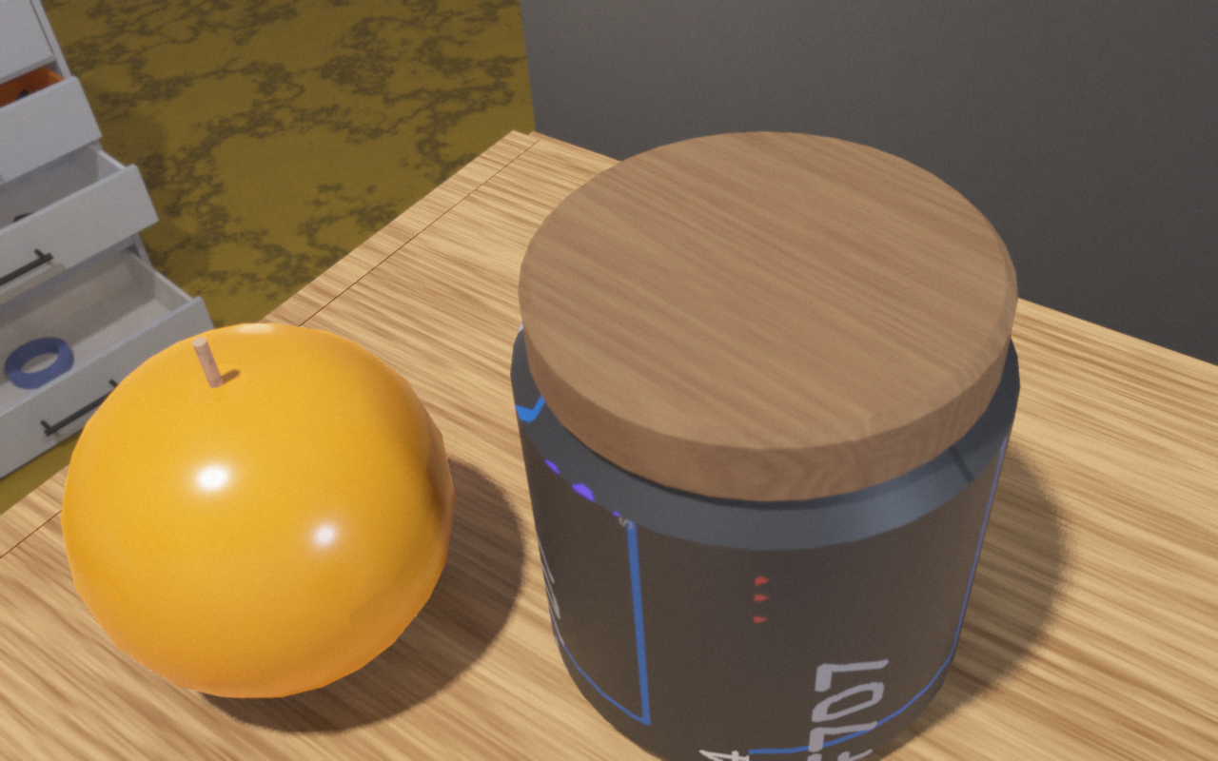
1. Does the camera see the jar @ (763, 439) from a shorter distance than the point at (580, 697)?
Yes
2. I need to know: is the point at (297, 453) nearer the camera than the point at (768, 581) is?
No
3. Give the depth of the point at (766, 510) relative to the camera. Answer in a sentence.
From where the picture was taken, the point at (766, 510) is about 17 cm away.
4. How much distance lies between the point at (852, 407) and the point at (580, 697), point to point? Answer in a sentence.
The Euclidean distance from the point at (852, 407) to the point at (580, 697) measures 11 cm.
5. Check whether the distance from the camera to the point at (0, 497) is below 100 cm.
No
